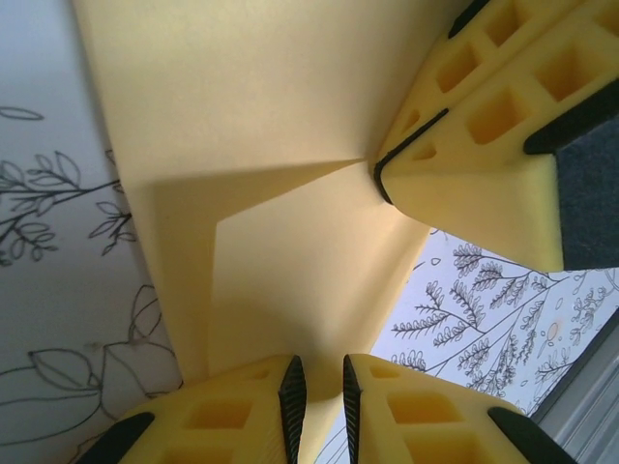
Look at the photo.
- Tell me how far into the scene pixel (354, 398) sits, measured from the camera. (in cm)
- Depth: 7.6 cm.
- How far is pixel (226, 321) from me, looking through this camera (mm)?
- The camera is 80 mm from pixel (226, 321).
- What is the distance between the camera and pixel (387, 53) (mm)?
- 89 mm, roughly.
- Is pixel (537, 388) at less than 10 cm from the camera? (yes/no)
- no
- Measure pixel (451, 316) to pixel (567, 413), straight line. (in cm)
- ~15.8 cm
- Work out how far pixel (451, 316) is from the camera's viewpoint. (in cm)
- About 12.7 cm.
